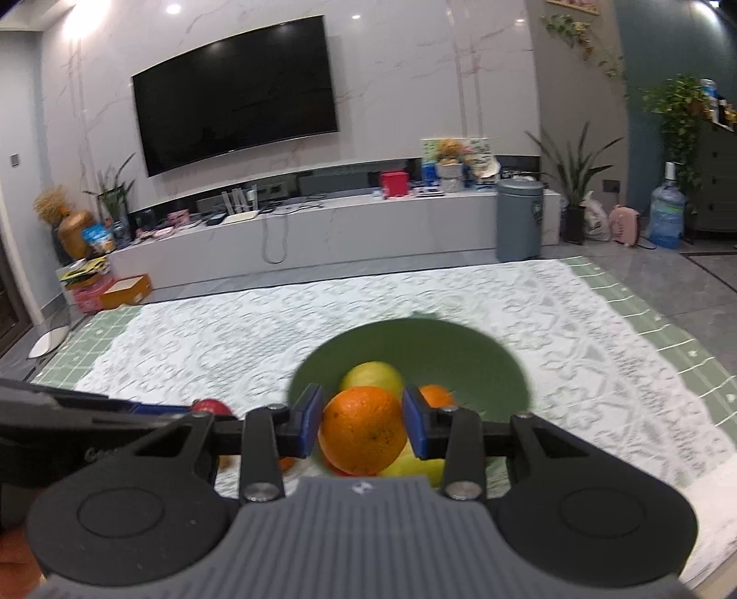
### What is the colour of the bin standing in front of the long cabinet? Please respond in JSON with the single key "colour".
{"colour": "grey"}

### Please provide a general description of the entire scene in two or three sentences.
A gripper holds a round fruit between its two fingers above a table covered with a patterned cloth, where a bowl contains further fruit. Behind the table, a large television is mounted on a marble-patterned wall above a long, low cabinet bearing various small items. Potted plants and a large water bottle stand towards the right side of the room.

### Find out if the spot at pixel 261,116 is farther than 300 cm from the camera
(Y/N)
N

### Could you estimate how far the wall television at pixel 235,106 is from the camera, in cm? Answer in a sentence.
Seen from the camera, the wall television at pixel 235,106 lies at a depth of 155 cm.

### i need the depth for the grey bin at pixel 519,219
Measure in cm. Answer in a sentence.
The distance from the camera to the grey bin at pixel 519,219 comes out to 148 cm.

